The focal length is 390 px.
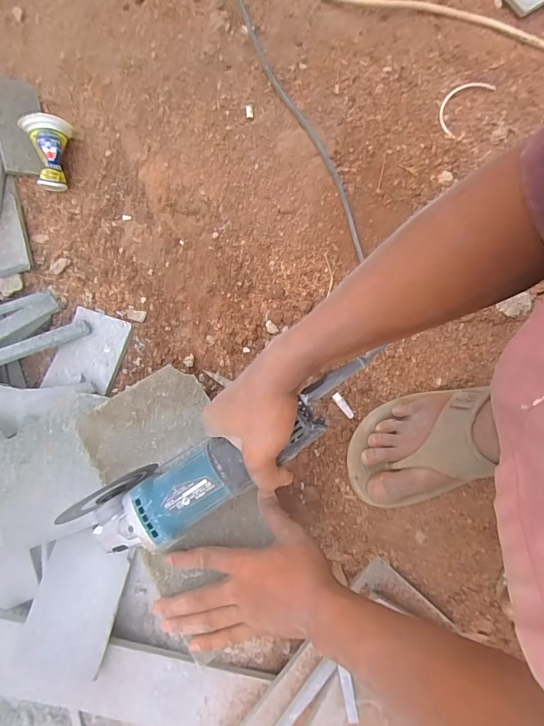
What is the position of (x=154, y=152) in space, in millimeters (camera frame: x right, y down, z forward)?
(-171, -307, 573)

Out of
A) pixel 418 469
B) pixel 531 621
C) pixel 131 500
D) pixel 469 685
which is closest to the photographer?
pixel 531 621

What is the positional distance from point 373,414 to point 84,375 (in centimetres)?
38.2

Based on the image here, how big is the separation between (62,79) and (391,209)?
21.46 inches

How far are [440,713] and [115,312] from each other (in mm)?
527

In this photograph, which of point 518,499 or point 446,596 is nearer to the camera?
point 518,499

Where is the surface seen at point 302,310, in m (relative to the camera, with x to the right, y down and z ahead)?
(0.041, -0.070, 0.531)

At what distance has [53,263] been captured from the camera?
0.565m

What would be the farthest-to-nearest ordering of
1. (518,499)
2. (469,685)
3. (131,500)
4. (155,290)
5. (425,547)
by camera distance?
1. (155,290)
2. (425,547)
3. (131,500)
4. (469,685)
5. (518,499)

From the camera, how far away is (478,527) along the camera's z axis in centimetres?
48.5

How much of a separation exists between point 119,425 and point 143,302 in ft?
0.581

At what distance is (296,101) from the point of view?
1.818 ft

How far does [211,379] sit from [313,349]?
265mm

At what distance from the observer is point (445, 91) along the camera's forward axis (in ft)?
1.816

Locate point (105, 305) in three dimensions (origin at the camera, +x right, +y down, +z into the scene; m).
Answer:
(-0.233, -0.080, 0.548)

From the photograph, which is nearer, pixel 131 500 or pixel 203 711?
pixel 131 500

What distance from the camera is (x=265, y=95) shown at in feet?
1.843

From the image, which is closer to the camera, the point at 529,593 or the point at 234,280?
the point at 529,593

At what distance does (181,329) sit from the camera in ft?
1.794

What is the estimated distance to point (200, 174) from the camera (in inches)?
22.12

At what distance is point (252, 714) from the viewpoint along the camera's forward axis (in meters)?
0.451

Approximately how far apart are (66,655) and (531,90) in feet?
3.006

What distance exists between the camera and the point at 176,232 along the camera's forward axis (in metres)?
0.556
